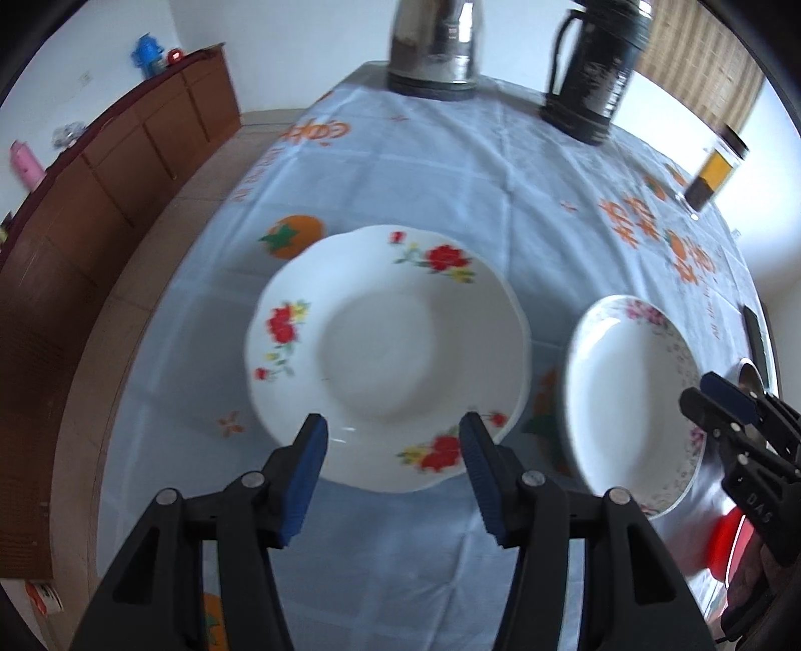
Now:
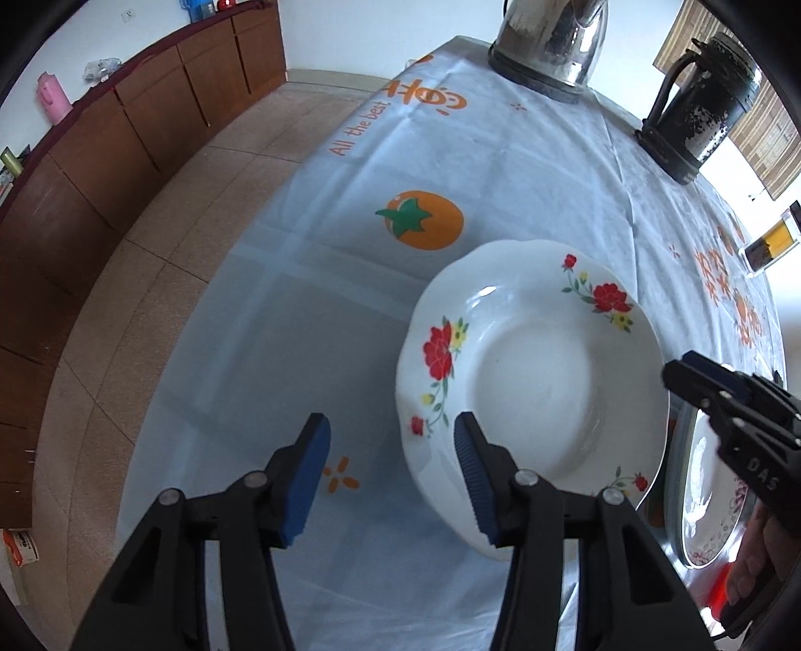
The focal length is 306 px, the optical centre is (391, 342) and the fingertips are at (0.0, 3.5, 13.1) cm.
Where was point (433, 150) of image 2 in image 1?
[308, 180]
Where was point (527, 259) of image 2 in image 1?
[355, 244]
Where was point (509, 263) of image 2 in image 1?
[339, 250]
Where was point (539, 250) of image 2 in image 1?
[365, 235]
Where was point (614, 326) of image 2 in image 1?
[455, 281]
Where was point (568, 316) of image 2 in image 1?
[407, 282]
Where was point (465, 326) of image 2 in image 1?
[307, 304]
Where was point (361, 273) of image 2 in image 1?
[246, 284]
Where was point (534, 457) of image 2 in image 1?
[378, 405]
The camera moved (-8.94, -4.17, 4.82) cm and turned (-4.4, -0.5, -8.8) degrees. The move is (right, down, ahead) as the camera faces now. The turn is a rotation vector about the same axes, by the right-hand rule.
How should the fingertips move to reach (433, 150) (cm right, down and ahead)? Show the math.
Same point in image 1: (308, 180)
Lens distortion: too large to triangulate
Depth by eye ≈ 21.6 cm
Right of the camera ≈ 3.5 cm
Down from the camera ≈ -15.9 cm
Offset = (right, down, depth) - fingertips = (3.5, -15.9, 21.6) - (0.0, 3.5, 13.1) = (3.5, -19.4, 8.5) cm
Between the fingers? no
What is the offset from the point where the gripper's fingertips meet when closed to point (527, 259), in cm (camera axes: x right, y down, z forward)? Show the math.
Same point in image 1: (355, 244)
Lens distortion: too large to triangulate
Depth by eye ≈ 15.7 cm
Right of the camera ≈ 7.7 cm
Down from the camera ≈ -4.7 cm
Offset = (right, down, depth) - fingertips = (7.7, -4.7, 15.7) - (0.0, 3.5, 13.1) = (7.7, -8.2, 2.6) cm
Between the fingers? no
